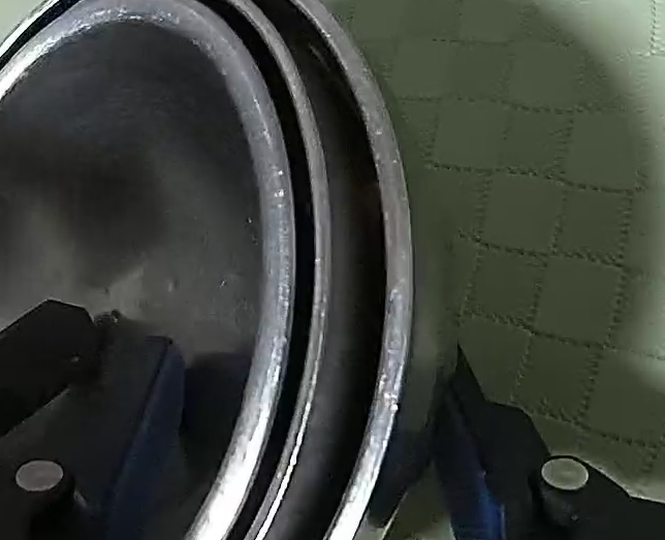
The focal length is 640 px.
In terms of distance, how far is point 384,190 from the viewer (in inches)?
3.21

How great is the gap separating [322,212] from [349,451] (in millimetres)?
32

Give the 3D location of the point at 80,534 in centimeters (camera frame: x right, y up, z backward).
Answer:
(-3.1, -3.4, -7.0)

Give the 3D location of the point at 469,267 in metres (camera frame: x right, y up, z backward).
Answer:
(0.029, 0.000, -0.135)

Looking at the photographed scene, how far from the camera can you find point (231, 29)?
95 mm

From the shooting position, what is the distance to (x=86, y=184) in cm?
13.7

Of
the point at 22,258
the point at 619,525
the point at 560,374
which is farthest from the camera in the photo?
the point at 22,258

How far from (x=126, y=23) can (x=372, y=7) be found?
0.250 ft

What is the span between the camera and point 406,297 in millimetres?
79

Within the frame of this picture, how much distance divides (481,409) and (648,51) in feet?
0.28

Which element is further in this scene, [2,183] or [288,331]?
[2,183]

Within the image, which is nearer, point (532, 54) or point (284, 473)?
point (284, 473)

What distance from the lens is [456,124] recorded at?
14.2cm

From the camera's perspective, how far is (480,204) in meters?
0.14

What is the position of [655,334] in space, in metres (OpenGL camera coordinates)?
(0.063, -0.014, -0.113)

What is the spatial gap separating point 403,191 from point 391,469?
0.04 meters

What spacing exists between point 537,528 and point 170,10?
9.9 centimetres

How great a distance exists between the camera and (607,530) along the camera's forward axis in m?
0.07

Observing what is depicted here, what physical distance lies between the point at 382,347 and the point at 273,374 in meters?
0.01

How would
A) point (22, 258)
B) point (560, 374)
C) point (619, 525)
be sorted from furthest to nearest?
point (22, 258) → point (560, 374) → point (619, 525)

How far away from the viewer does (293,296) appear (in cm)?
8.1

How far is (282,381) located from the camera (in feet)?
0.26

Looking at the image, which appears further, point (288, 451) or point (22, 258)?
point (22, 258)
